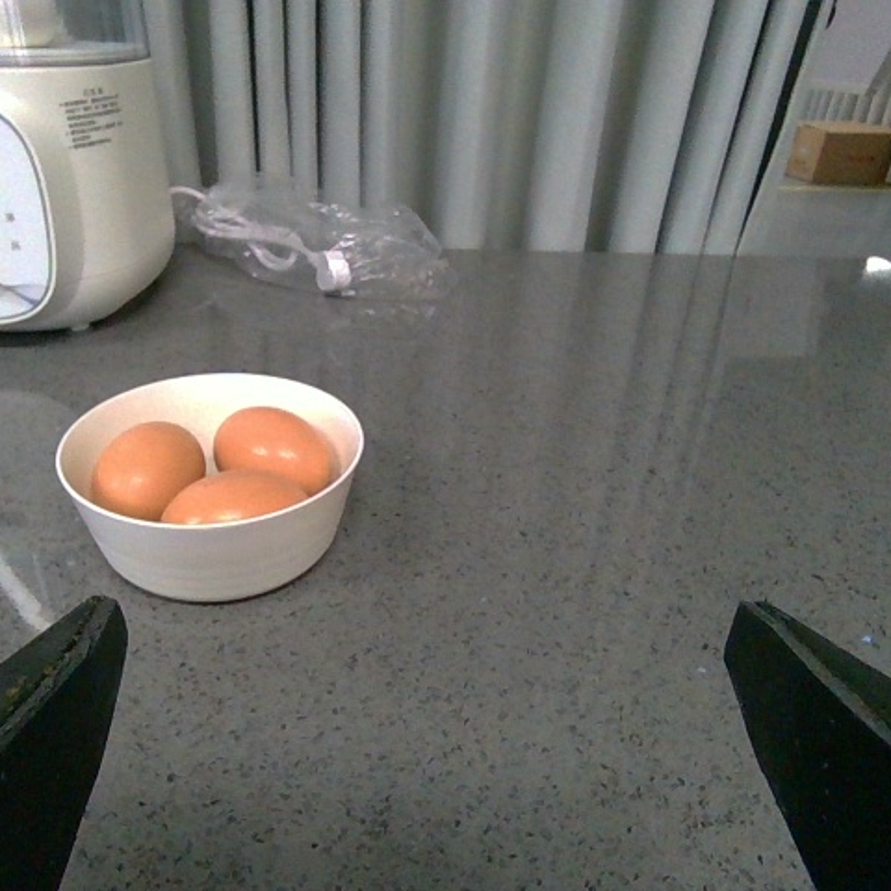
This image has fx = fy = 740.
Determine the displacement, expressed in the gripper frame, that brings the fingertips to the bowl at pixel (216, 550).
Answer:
5.5 cm left, then 8.3 cm down, then 12.4 cm forward
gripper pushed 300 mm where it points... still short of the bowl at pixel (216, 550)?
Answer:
No
